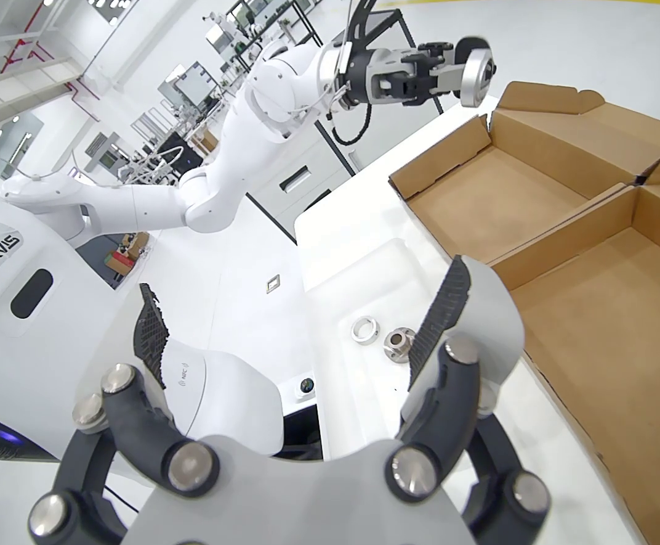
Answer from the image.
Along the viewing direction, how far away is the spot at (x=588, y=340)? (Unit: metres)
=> 0.336 metres
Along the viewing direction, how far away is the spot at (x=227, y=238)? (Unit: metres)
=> 3.395 metres
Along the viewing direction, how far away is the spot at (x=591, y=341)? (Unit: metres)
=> 0.334 metres
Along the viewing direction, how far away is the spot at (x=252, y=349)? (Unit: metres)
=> 1.942 metres
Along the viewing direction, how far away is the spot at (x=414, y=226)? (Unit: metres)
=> 0.601 metres
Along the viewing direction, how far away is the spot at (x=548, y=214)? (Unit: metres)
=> 0.452 metres
